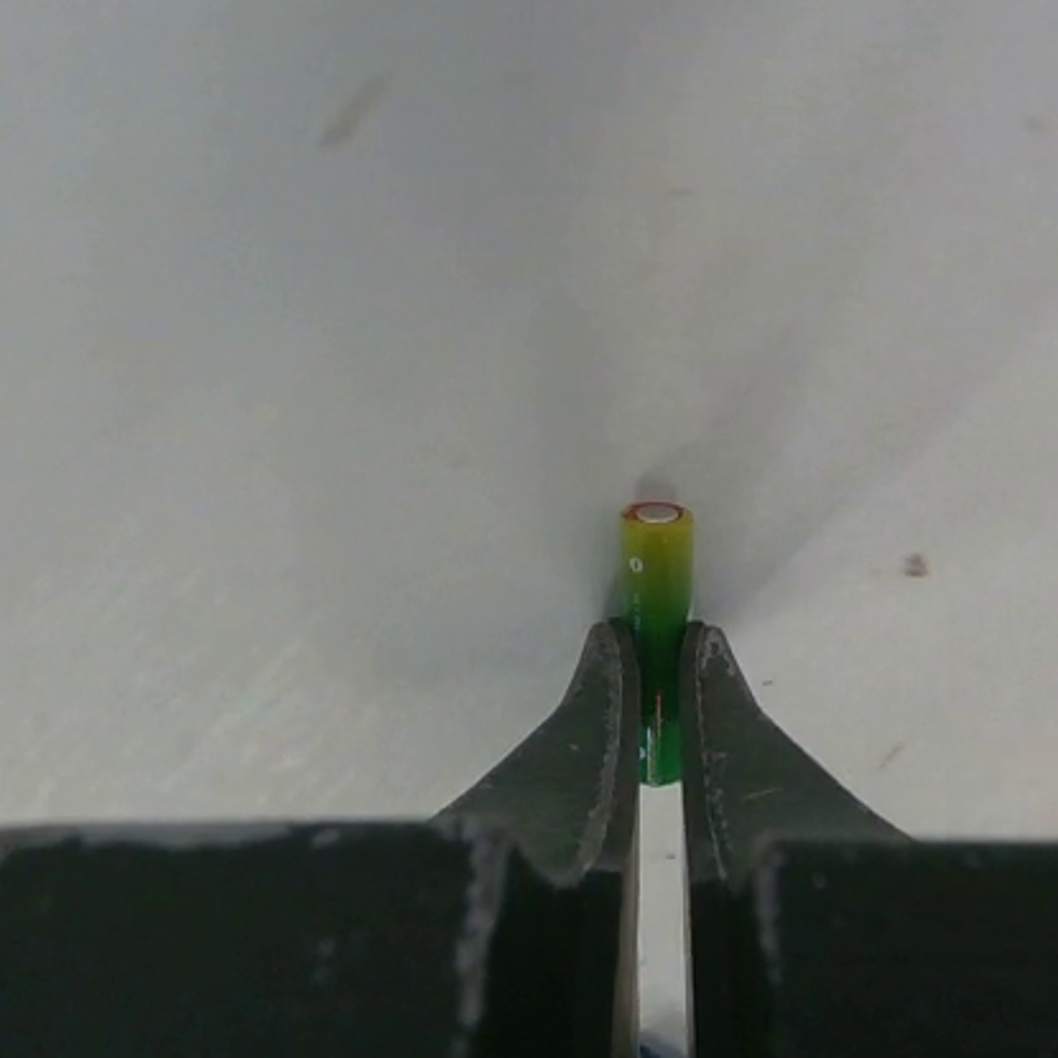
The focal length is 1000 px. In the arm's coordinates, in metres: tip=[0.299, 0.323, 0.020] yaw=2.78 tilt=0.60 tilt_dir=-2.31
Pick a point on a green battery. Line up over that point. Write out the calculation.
Green battery: pixel (656, 529)
Where the gripper would land: (656, 629)
Gap right in the image ≈ -0.002 m
Gap up in the image ≈ 0.019 m
Image right, in the arm's axes = (cos(yaw), sin(yaw)) = (cos(2.78), sin(2.78)) = (-0.935, 0.354)
Image up, in the arm's axes = (-sin(yaw), cos(yaw)) = (-0.354, -0.935)
Move = gap right * image right + gap up * image up = -0.002 * (-0.935, 0.354) + 0.019 * (-0.354, -0.935) = (-0.005, -0.018) m
Goal = tip + move = (0.299, 0.323) + (-0.005, -0.018) = (0.294, 0.305) m
Distance to move = sqrt((-0.005)^2 + (-0.018)^2) = 0.019 m
Lined up before the move (within 0.02 m)? 0.019 < 0.02, so yes
